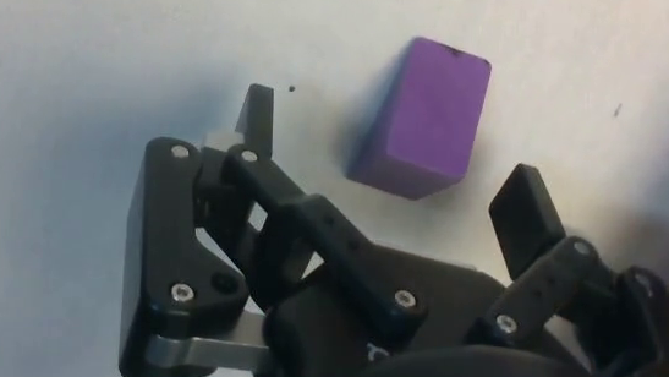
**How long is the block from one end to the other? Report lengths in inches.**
Probably 2.2 in.

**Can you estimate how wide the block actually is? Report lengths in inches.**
I'd say 1.2 in.

